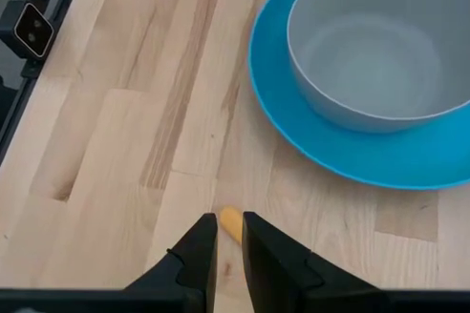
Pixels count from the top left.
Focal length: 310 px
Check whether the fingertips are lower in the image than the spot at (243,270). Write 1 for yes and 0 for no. 0.
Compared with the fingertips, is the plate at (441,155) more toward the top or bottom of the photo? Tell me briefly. The plate at (441,155) is nearer the top of the photo than the fingertips.
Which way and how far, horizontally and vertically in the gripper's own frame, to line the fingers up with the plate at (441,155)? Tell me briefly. Go 192 millimeters to the right and 20 millimeters down.
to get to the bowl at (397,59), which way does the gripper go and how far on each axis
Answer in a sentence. The arm brings its fingertips to the bowl at (397,59) by translating the gripper 178 millimeters to the right, 54 millimeters up and 213 millimeters forward.
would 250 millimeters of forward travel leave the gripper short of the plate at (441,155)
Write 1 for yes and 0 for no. 0
